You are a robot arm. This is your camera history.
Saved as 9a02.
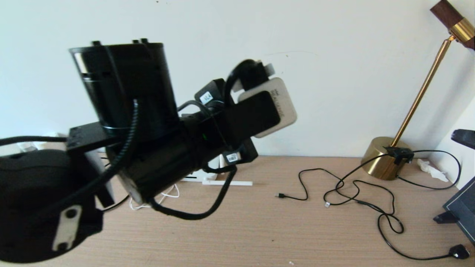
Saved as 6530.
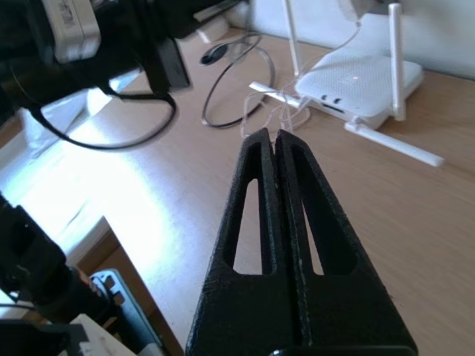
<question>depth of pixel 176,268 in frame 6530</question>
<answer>Roughly 27.1 inches</answer>
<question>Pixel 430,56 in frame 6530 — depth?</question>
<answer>Roughly 25.3 inches</answer>
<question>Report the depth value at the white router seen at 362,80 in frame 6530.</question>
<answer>Roughly 26.8 inches</answer>
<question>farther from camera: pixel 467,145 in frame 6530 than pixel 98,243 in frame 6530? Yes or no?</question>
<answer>No</answer>
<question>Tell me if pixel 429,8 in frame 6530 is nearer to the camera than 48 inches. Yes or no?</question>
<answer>Yes</answer>
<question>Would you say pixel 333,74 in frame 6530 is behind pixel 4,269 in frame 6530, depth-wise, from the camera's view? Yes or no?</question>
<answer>Yes</answer>
